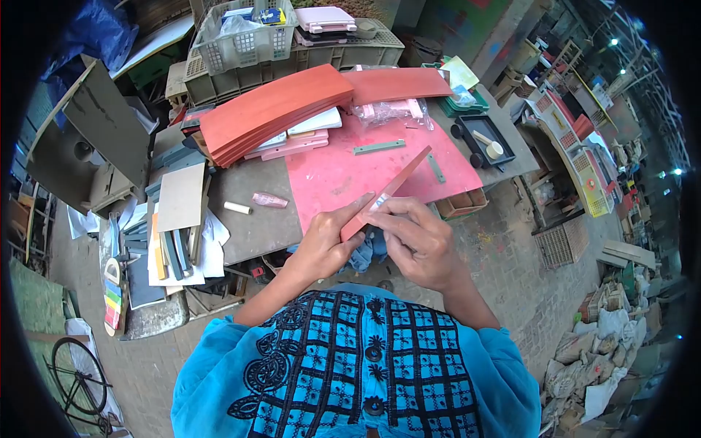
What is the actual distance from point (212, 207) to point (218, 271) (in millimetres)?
183

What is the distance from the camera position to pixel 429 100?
0.808 meters

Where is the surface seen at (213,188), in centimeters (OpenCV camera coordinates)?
(-41.1, -10.6, 56.3)

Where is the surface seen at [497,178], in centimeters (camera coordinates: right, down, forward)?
(56.3, -17.9, 73.4)

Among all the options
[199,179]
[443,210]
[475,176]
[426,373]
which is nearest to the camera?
[426,373]

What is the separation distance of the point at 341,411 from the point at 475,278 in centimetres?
151.7

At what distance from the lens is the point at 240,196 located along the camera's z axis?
1.866 feet

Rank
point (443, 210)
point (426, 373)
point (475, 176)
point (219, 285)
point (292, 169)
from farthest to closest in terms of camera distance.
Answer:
point (219, 285) > point (443, 210) > point (475, 176) > point (292, 169) > point (426, 373)

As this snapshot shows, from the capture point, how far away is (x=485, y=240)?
58.19 inches

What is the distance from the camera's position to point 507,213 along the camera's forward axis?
1585 millimetres

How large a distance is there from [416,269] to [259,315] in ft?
0.760

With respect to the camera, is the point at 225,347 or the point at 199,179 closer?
the point at 225,347

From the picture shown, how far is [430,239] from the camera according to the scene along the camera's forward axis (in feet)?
0.681

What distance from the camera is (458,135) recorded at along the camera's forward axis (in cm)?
73.9

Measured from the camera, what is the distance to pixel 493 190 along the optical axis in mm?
1593

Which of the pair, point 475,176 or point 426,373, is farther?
point 475,176

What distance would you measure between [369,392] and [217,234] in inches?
21.30

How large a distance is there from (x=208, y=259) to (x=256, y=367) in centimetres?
44.0

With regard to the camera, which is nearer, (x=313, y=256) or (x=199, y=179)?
(x=313, y=256)

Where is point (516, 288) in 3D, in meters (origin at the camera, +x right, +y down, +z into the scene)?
(1.332, 0.527, 1.425)

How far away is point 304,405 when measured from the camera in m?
0.137

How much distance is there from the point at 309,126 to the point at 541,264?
7.126 ft

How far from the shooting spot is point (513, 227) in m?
1.527
